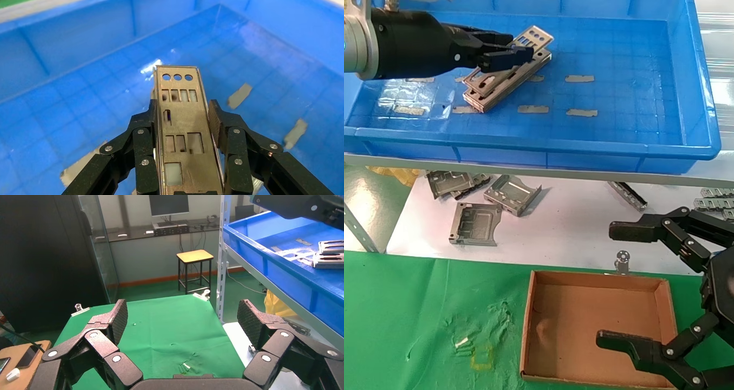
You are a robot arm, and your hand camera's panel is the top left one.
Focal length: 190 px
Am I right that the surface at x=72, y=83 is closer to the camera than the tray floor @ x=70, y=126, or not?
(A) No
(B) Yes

(A)

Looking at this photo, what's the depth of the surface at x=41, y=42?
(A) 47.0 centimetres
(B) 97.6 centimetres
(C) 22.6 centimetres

(C)

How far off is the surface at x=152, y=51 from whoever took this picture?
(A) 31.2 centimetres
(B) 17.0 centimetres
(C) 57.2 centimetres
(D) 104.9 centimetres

(A)

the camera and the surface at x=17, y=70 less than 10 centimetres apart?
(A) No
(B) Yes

(A)

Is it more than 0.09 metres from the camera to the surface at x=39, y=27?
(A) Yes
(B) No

(A)

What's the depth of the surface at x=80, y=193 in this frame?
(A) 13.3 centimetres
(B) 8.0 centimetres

(B)

